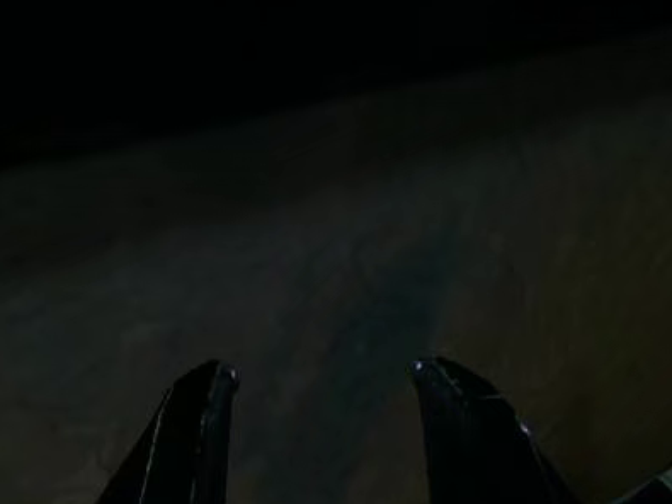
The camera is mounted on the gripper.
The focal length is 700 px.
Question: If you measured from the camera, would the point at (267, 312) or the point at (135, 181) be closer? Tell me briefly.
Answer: The point at (135, 181), I think.

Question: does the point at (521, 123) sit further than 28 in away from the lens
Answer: nope

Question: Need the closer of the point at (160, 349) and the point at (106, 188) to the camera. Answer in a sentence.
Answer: I'd say the point at (106, 188).

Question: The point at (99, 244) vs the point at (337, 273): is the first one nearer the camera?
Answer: yep

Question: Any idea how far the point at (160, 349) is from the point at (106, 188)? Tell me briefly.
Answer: Estimated: 3.7 in.

